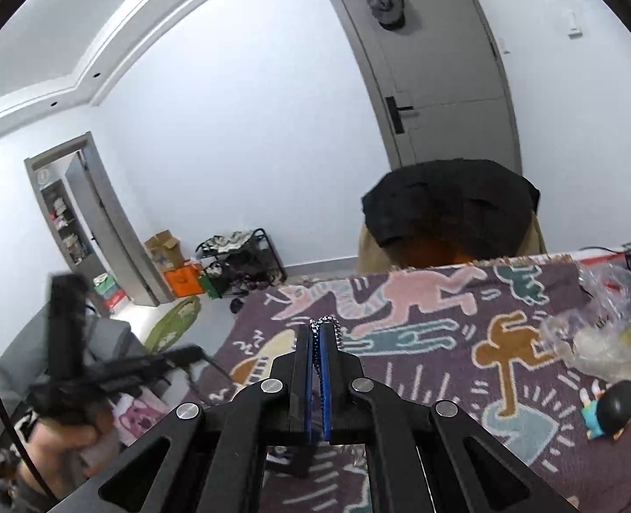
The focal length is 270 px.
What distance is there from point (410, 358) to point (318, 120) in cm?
154.4

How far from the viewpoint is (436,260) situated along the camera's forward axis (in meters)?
0.70

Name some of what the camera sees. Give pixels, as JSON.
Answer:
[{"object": "thin silver chain", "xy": [315, 325]}]

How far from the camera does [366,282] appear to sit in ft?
1.84

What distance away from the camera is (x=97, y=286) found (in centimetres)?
268.6

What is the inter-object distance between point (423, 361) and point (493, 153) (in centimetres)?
157.7

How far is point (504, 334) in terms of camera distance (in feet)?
1.11

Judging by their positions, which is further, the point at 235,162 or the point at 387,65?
the point at 235,162

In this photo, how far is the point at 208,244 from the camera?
2.06 m

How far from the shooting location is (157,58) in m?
1.45

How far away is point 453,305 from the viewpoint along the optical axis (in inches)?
17.38

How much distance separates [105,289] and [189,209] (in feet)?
6.53

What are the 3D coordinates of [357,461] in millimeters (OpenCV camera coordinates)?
(54, 256, 266)

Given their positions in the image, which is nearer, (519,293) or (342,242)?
(519,293)

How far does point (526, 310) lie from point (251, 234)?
1.84 m

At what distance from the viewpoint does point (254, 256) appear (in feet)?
6.62

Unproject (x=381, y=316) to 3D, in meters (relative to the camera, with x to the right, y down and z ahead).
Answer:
(0.123, 0.112, 0.488)

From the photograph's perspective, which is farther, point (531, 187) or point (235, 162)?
point (235, 162)
